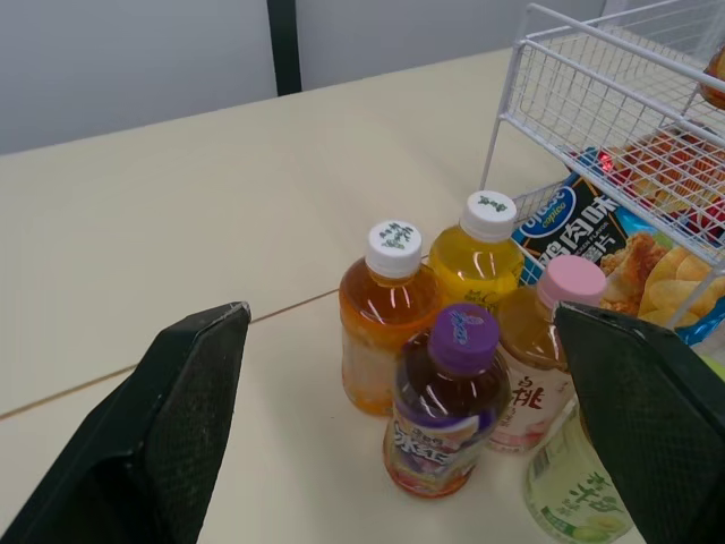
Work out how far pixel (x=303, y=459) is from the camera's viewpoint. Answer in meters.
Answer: 0.307 m
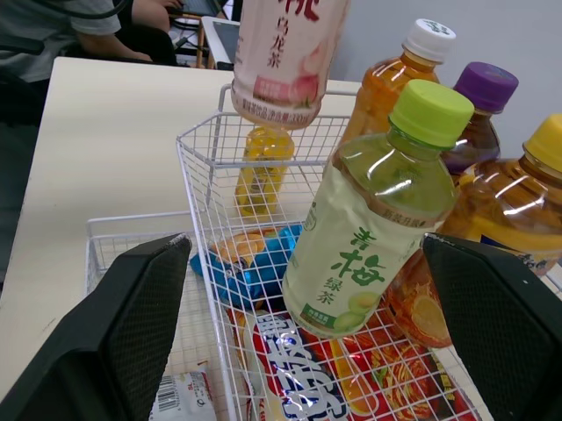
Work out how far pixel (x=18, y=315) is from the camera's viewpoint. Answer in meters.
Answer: 0.311 m
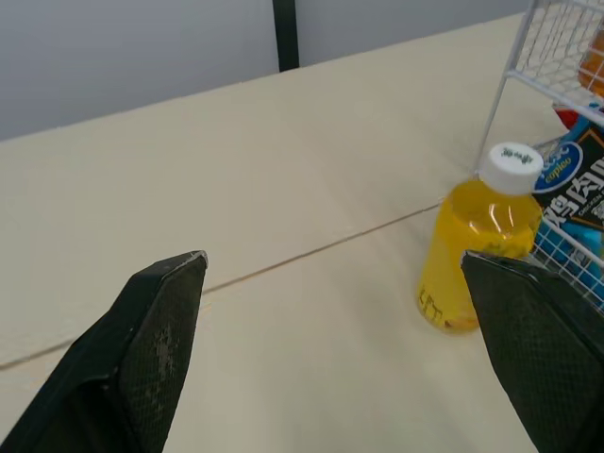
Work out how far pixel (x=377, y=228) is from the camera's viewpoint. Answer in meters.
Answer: 0.382 m
